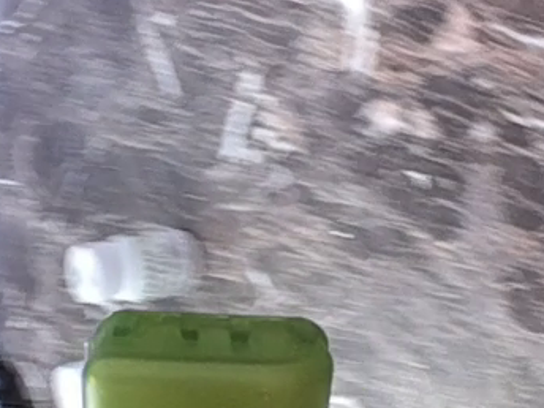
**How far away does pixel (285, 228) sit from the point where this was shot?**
About 7.9 inches.

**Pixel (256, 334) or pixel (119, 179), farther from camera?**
Pixel (119, 179).

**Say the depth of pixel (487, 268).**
About 5.6 inches.

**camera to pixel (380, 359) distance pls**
About 6.6 inches.

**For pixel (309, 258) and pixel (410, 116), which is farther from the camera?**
Pixel (309, 258).

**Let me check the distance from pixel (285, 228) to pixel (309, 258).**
About 0.6 inches.

